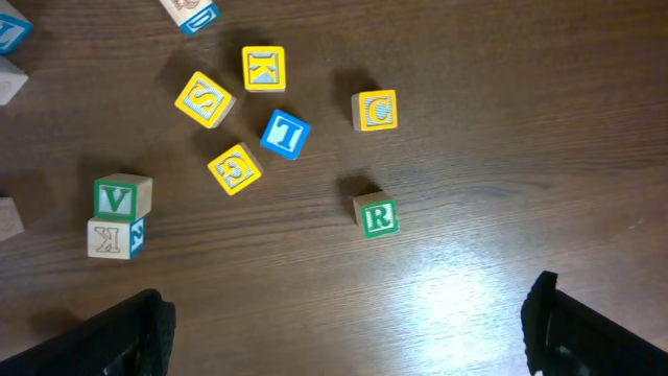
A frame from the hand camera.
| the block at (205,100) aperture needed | 3.4 centimetres |
